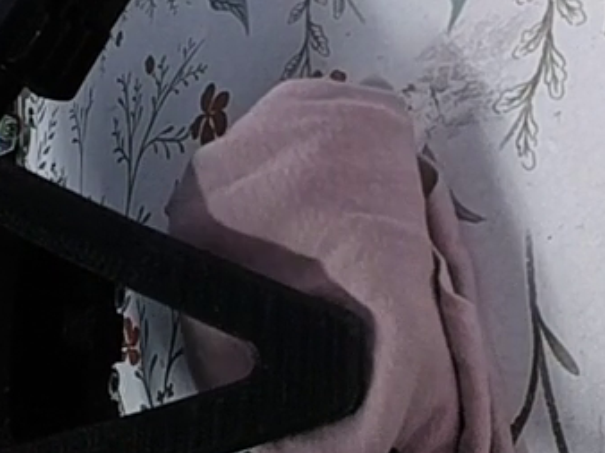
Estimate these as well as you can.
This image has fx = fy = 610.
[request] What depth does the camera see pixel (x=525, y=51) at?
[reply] The depth is 106 millimeters.
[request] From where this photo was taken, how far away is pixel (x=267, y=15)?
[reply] About 164 millimeters.
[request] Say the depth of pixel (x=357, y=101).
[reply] Roughly 100 millimeters.
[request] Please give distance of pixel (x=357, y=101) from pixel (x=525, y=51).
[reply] roughly 35 millimeters
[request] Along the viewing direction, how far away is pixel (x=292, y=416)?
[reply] Depth: 83 millimeters.
